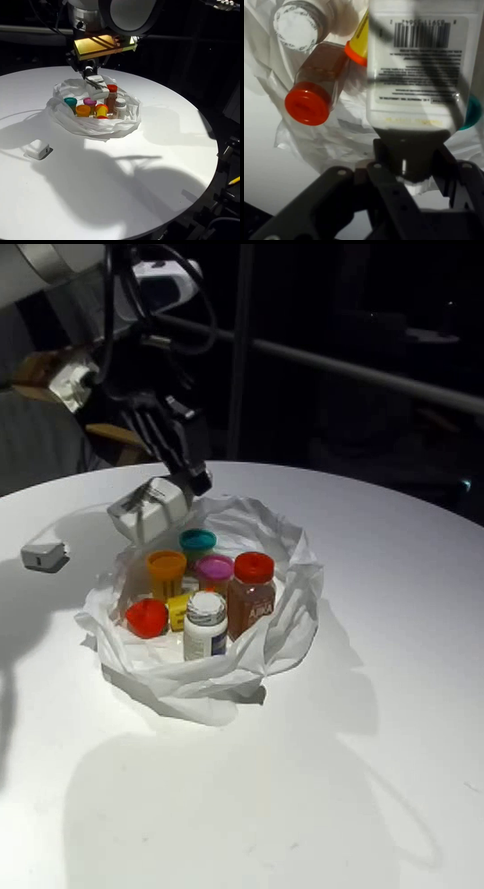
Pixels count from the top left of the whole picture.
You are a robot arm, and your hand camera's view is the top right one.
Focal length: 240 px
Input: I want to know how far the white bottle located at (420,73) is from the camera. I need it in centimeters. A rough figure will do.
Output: 13 cm
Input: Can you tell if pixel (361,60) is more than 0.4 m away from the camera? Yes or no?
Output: no
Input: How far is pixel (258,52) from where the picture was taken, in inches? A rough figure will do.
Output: 9 in
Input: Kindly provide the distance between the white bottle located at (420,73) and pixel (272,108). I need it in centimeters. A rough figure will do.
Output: 33 cm
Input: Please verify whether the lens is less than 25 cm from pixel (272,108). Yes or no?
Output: no
